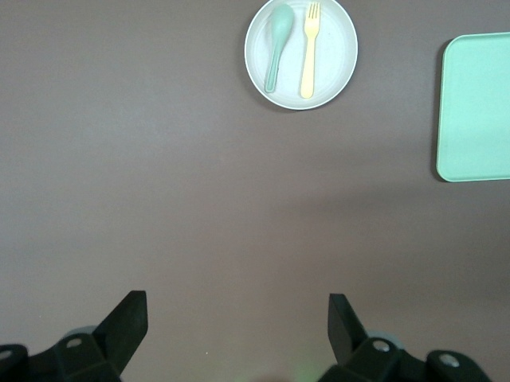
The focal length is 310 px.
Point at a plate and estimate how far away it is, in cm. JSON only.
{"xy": [337, 40], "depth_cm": 55.5}
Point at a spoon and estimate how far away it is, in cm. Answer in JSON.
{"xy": [282, 17], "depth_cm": 53.7}
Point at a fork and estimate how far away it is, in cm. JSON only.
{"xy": [312, 21], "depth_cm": 54.4}
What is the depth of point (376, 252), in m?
0.63
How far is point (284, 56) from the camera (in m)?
0.56
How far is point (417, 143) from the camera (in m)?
0.59
